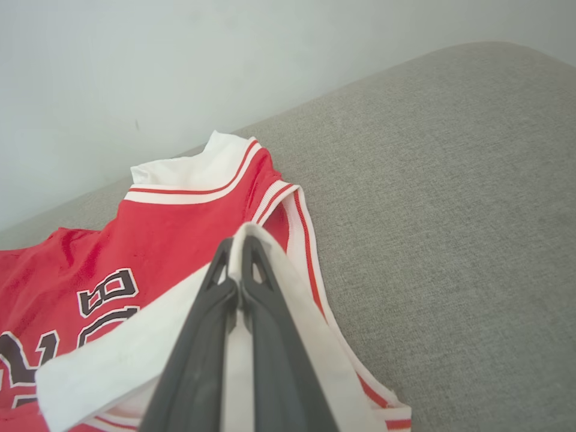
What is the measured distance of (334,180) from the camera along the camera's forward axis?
24.5 cm

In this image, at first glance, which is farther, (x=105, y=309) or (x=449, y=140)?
(x=449, y=140)

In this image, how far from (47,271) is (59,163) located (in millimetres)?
341

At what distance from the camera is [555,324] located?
14.8cm

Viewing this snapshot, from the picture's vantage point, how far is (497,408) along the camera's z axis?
0.13m

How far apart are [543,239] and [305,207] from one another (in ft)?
0.46

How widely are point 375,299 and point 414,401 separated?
53mm

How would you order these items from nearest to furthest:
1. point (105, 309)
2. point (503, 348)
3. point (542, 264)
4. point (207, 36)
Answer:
1. point (503, 348)
2. point (542, 264)
3. point (105, 309)
4. point (207, 36)

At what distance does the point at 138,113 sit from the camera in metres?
0.47

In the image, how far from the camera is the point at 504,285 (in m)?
0.16

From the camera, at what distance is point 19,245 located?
1.085ft

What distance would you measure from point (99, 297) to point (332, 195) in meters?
0.20

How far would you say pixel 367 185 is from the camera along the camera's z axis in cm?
23.3

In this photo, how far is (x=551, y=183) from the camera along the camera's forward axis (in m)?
0.20

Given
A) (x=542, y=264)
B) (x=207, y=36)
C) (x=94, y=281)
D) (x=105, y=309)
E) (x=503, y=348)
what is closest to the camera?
(x=503, y=348)

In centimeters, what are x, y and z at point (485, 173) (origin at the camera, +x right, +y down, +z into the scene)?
(13.3, -2.8, 21.7)

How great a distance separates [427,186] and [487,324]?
0.325ft

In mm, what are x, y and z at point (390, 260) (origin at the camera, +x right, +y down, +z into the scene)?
(62, 27, 187)

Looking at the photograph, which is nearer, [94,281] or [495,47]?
[94,281]

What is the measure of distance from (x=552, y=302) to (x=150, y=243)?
263mm

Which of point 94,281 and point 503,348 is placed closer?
point 503,348

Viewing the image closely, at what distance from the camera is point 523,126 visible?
241mm

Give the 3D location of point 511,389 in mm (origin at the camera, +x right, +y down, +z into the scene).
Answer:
(100, 77, 135)
